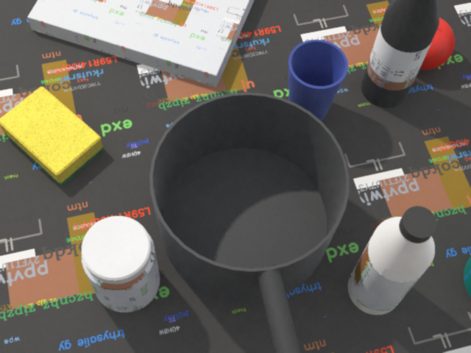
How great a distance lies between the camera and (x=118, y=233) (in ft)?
2.264

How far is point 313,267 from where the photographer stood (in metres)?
0.756

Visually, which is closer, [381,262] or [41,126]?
[381,262]

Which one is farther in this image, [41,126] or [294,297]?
[41,126]

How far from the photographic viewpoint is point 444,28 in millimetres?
874

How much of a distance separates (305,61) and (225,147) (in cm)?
13.8

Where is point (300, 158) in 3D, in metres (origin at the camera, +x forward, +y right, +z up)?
(0.827, 0.075, 0.021)

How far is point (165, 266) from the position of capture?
31.07 inches

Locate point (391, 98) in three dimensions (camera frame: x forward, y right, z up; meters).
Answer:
(0.873, 0.191, 0.095)

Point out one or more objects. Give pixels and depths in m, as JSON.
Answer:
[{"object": "sponge", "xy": [51, 135], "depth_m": 0.824}, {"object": "bottle", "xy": [393, 261], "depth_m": 0.649}]

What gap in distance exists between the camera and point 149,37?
35.28 inches

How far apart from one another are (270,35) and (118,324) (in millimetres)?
422

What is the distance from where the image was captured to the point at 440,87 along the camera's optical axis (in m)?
0.909

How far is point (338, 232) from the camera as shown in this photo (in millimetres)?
814

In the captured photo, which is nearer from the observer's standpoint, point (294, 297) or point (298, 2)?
point (294, 297)

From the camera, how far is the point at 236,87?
899 millimetres

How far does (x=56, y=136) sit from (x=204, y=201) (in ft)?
0.612

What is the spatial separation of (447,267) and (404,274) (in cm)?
16.8
